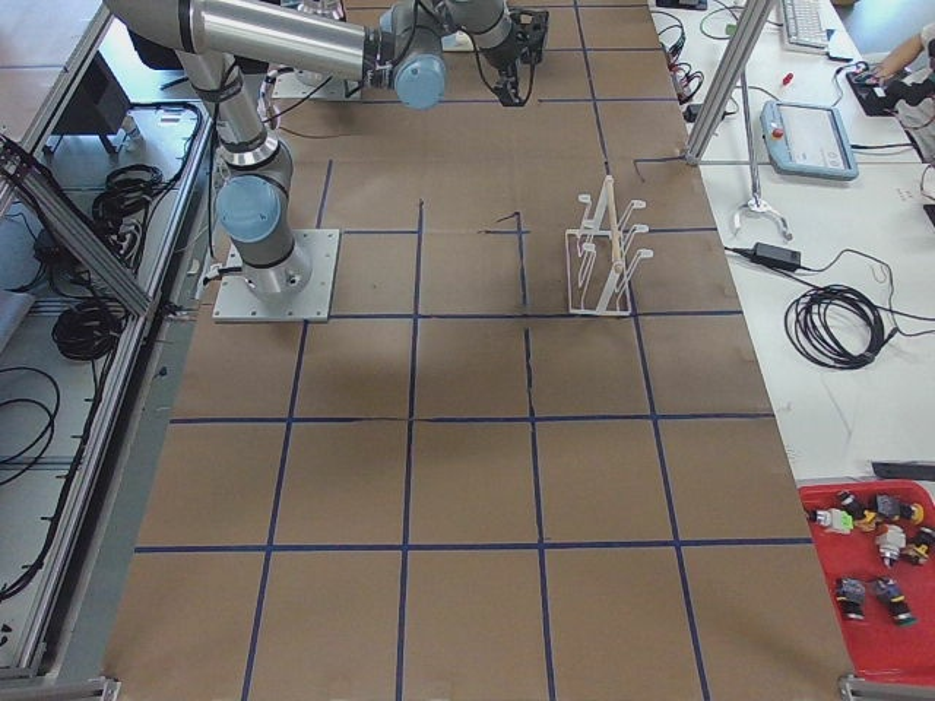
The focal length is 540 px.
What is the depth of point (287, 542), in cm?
95.3
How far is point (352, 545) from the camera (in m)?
0.948
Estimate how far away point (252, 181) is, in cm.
104.7
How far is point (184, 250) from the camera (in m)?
2.314
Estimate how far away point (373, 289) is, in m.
1.220
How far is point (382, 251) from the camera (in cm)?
127.0
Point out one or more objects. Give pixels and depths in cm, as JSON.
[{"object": "red parts bin", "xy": [864, 533], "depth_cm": 100.8}, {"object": "white keyboard", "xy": [818, 29], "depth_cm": 177.0}, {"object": "blue teach pendant", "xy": [802, 139], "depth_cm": 151.8}, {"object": "aluminium frame post", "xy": [748, 28], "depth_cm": 110.1}, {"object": "coiled black cable", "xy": [833, 326], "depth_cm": 123.0}, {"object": "black pen tool", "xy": [919, 470], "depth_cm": 105.1}]
